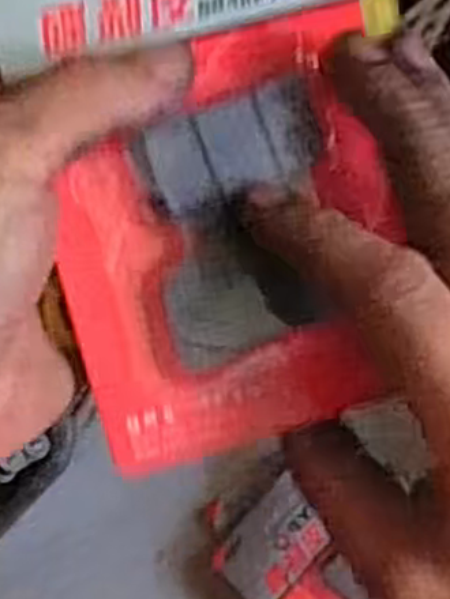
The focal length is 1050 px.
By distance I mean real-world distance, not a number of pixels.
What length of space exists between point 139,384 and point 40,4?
10.4 cm

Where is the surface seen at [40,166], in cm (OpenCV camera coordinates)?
(-4.4, -3.1, 25.2)

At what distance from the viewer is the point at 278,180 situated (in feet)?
0.942

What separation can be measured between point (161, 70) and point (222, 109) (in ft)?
0.076

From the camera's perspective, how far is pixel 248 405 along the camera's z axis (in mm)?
299

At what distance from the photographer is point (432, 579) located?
10.98 inches

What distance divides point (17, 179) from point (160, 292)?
6.2 centimetres

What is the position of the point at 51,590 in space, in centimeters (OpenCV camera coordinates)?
(-10.5, 17.5, 61.5)

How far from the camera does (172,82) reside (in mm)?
277

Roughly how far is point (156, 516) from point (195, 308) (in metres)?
0.339

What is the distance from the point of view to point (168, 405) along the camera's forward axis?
293mm

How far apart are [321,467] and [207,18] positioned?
12.8cm

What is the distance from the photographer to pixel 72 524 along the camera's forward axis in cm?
61.5

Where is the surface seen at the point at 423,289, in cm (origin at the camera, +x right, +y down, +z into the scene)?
(4.8, -0.2, 26.0)

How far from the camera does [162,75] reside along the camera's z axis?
0.906 ft

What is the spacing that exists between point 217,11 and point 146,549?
1.275ft

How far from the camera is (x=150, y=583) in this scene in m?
0.608

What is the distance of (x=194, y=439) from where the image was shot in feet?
0.965
